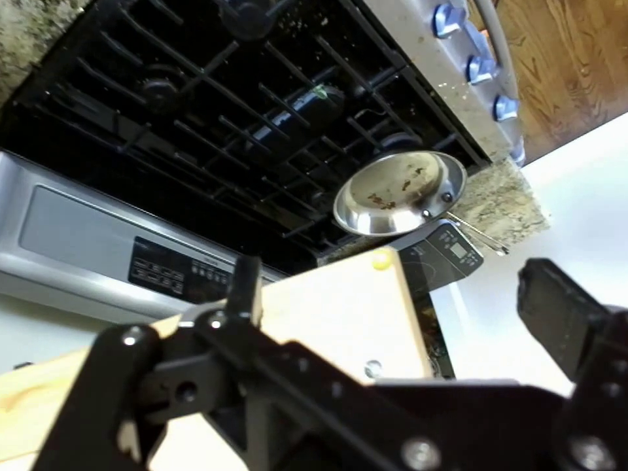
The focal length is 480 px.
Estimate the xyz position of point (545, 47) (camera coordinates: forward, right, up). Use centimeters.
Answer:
(198.7, 94.7, 76.9)

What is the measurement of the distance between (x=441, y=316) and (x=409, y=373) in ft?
7.936

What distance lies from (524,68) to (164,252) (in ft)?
6.084

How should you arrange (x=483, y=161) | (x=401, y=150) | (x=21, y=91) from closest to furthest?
1. (x=21, y=91)
2. (x=401, y=150)
3. (x=483, y=161)

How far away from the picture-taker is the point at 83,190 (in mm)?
722

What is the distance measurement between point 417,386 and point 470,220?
4.001 ft

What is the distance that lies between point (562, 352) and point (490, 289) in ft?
8.008

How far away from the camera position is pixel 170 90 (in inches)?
28.92

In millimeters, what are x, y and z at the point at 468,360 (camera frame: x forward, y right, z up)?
(2351, 751, -610)

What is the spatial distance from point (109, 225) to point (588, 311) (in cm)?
72.4

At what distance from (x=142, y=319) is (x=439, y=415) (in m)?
0.734

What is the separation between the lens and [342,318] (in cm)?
23.4

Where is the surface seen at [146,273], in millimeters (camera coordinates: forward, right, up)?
(760, -267, -60)

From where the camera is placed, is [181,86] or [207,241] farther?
[207,241]

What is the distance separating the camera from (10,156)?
65.6cm

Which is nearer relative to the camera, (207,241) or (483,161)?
(207,241)

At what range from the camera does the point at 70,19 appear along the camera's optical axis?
2.080 ft

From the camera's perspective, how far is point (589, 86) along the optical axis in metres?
2.218

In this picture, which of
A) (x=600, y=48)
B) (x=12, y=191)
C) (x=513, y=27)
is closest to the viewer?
(x=12, y=191)

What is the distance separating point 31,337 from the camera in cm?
71.9

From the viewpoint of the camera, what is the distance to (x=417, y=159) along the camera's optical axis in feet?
3.073

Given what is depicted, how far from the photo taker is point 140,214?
79.4 cm

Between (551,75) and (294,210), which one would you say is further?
(551,75)
